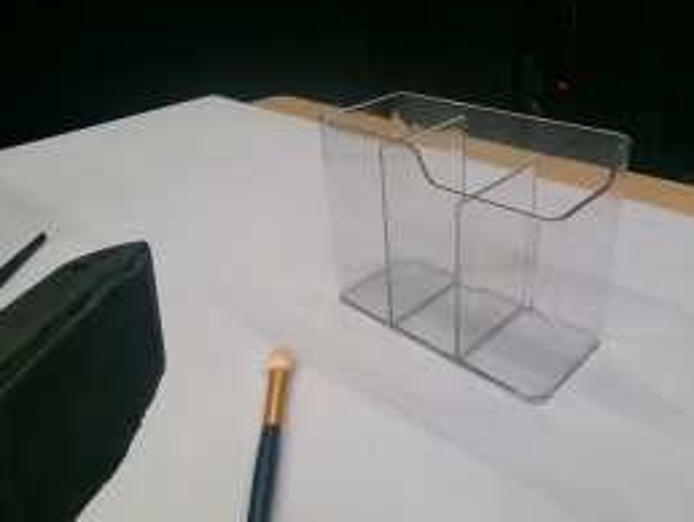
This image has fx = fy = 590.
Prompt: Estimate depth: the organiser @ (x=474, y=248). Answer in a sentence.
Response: Looking through the camera, the organiser @ (x=474, y=248) is about 0.233 meters away.

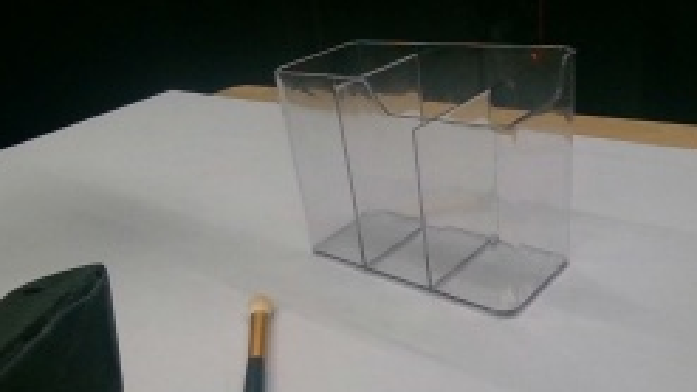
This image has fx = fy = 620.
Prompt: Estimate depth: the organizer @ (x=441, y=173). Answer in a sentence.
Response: Looking through the camera, the organizer @ (x=441, y=173) is about 0.251 meters away.

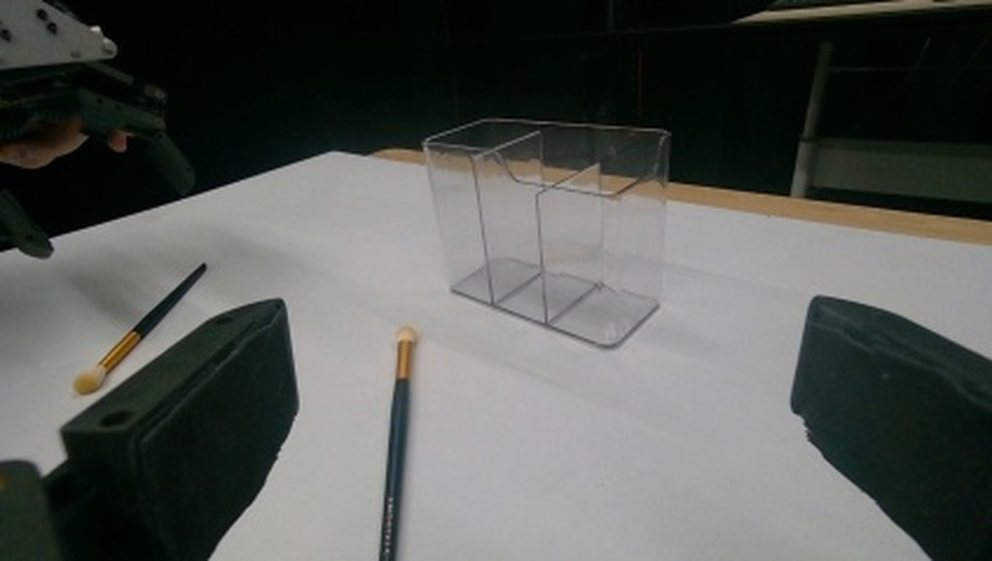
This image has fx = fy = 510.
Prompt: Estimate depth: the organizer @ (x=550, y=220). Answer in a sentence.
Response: Looking through the camera, the organizer @ (x=550, y=220) is about 0.254 meters away.

